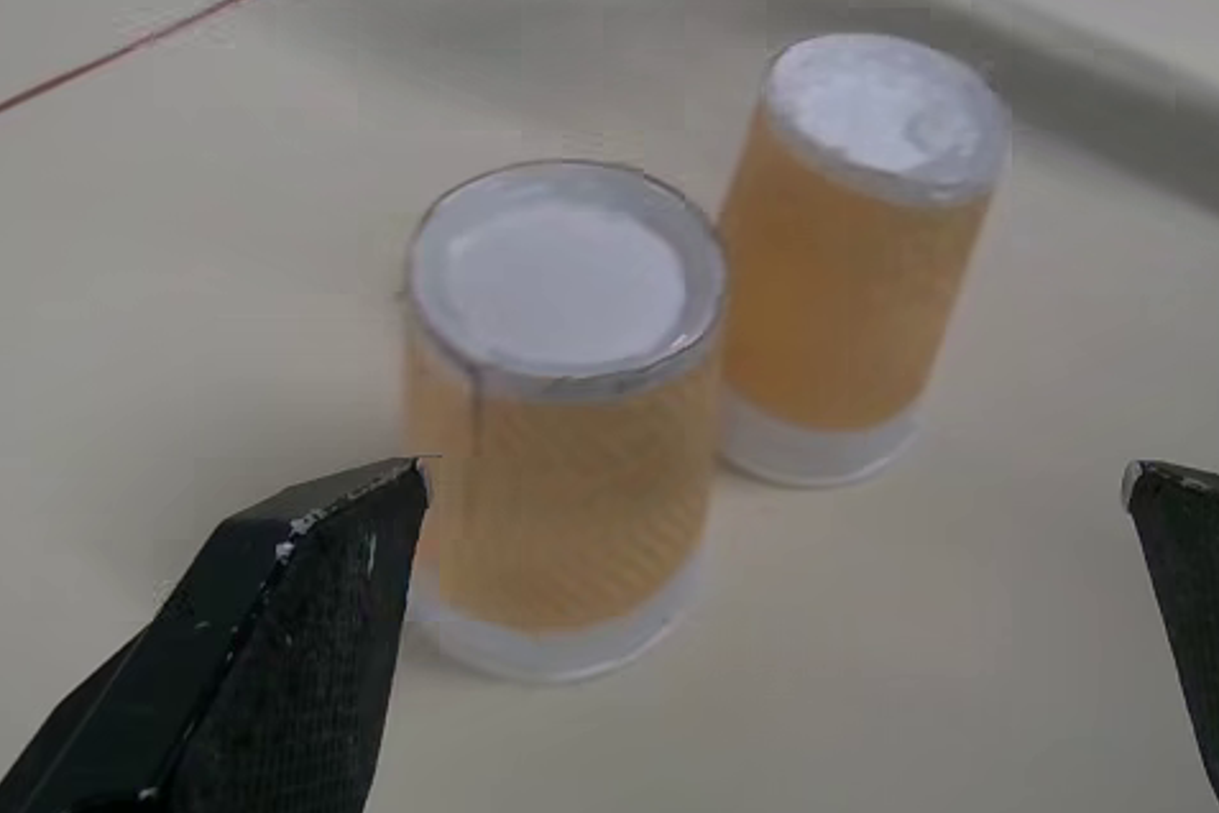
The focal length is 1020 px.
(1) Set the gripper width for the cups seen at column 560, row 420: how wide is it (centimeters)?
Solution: approx. 5.4 centimeters
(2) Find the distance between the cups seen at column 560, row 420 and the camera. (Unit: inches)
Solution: approx. 6.4 inches
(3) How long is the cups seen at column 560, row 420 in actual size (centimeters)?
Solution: approx. 10.4 centimeters
